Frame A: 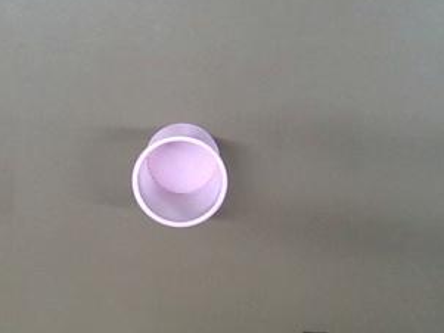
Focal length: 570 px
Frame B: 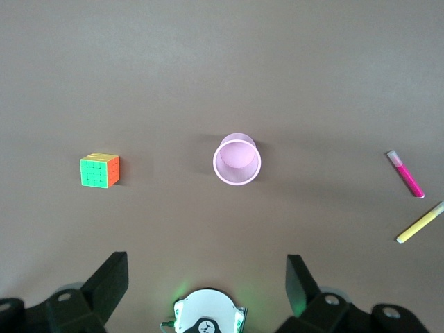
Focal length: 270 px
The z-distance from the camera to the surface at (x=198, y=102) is 570 mm.
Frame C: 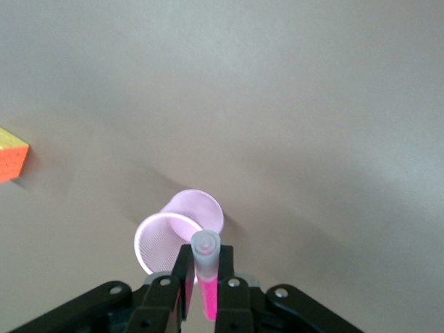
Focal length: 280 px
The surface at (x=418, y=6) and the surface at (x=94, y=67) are 392 mm apart.
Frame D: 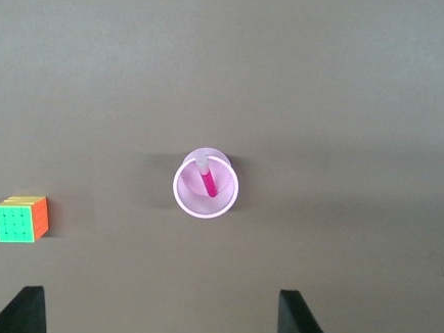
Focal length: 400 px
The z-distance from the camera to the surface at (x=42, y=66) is 603 mm.
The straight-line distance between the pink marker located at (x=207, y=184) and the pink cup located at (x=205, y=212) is 50 mm.
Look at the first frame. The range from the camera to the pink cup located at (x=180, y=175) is 628 mm.
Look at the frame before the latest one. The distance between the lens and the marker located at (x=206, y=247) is 146 mm.
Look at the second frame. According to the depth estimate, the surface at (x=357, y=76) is 535 mm from the camera.
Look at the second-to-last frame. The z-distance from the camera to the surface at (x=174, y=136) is 377 mm.
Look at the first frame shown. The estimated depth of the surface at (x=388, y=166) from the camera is 645 mm.
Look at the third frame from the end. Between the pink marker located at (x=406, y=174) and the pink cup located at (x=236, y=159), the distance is 369 mm.
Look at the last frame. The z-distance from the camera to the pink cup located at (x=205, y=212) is 569 mm.
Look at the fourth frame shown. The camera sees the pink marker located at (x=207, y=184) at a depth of 601 mm.
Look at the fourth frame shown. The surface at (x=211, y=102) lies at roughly 621 mm from the camera.
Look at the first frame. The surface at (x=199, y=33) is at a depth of 604 mm.
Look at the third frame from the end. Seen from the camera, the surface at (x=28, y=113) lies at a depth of 600 mm.
